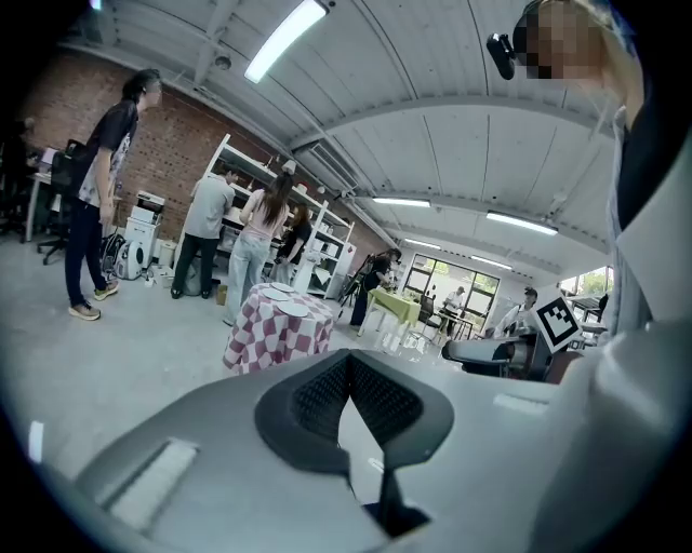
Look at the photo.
Prompt: Check the photo: how much farther is the spot at pixel (330, 191) than the spot at pixel (239, 269)?
Response: About 2.3 m further away.

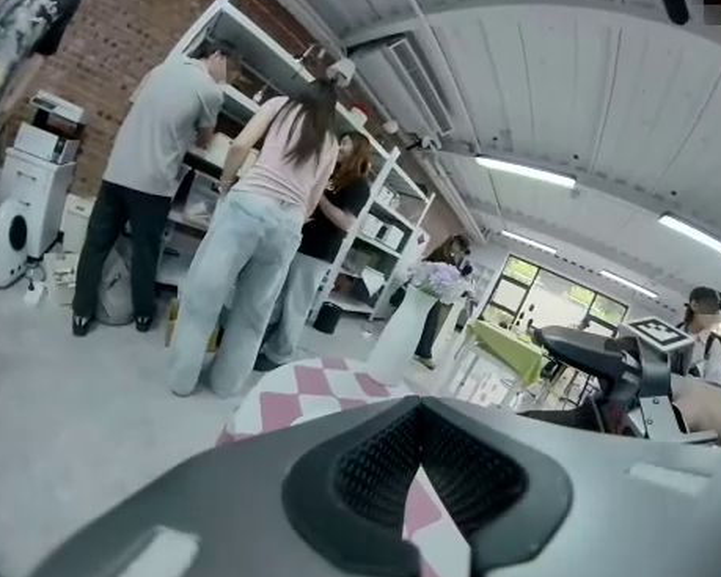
Prompt: Check the photo: how much farther is the spot at pixel (420, 206) than the spot at pixel (374, 170)?
Response: About 0.9 m further away.

